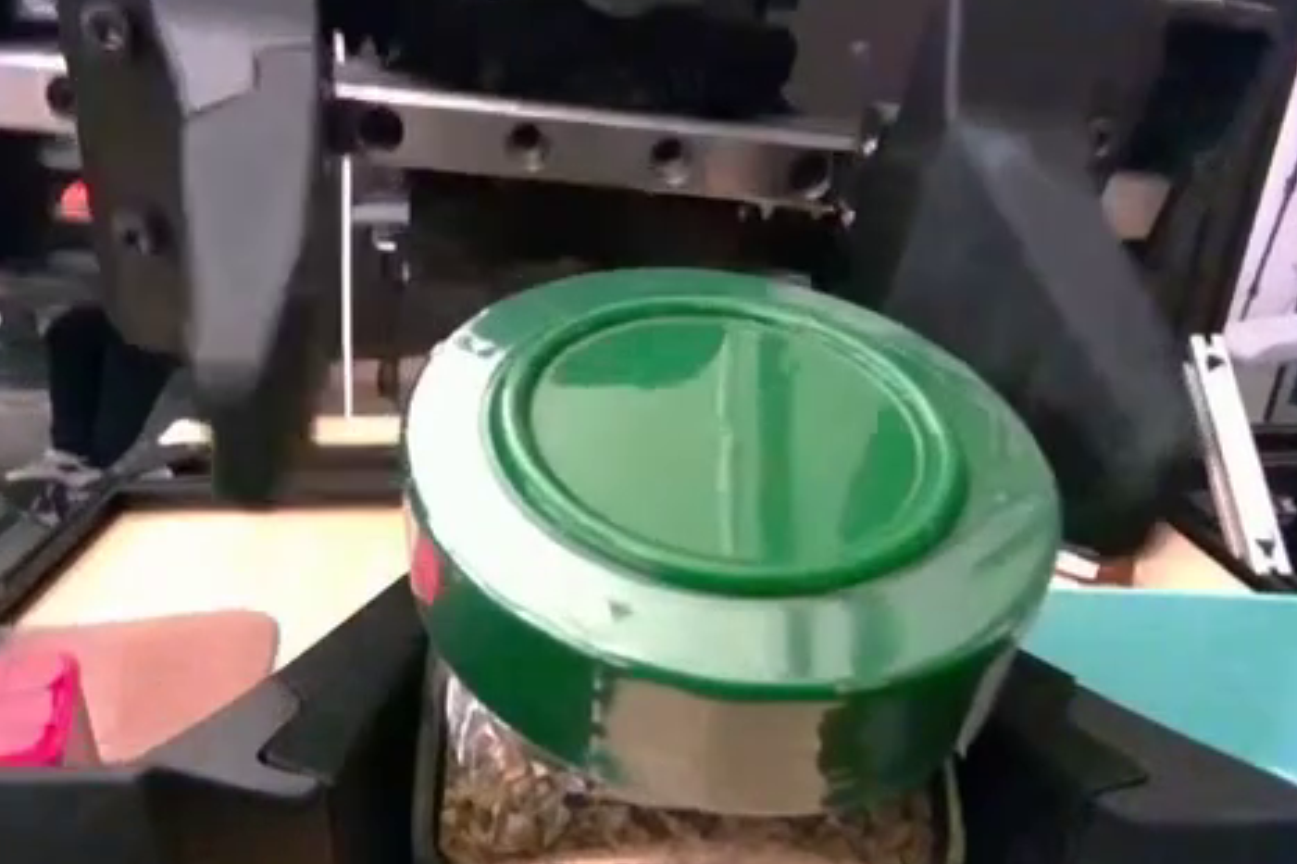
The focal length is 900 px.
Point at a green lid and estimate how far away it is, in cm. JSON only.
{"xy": [731, 459], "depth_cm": 6.6}
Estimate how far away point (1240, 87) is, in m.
0.132
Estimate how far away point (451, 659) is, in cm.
6.7
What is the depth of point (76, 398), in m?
2.348
